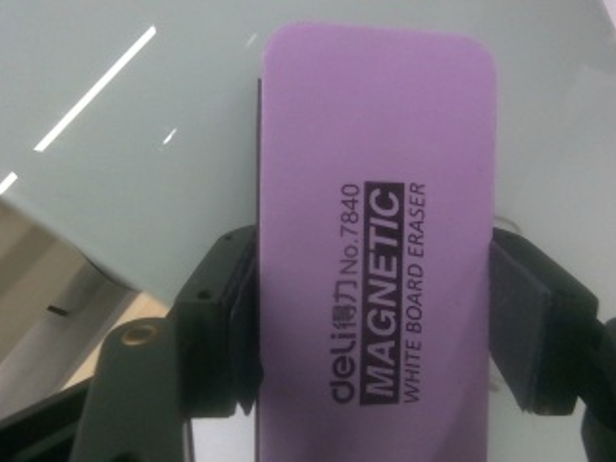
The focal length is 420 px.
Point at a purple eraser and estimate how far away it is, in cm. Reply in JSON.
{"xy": [376, 158], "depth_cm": 8.5}
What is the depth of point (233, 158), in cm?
11.5
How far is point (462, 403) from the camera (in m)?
0.086
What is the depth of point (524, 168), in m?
0.162
